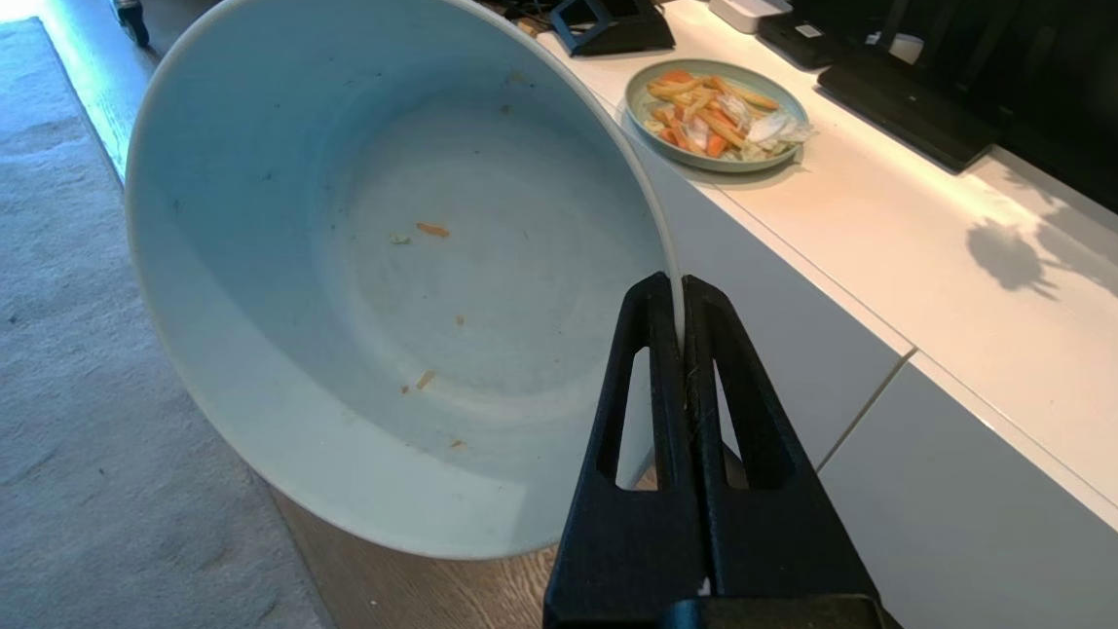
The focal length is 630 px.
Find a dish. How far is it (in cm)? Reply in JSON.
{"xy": [716, 116], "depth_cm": 64.5}
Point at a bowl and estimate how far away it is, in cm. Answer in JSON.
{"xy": [395, 215], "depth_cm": 16.2}
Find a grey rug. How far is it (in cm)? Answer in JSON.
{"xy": [149, 554], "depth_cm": 70.8}
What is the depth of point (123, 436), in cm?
79.3
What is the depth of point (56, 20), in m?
1.388
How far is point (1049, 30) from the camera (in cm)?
64.8
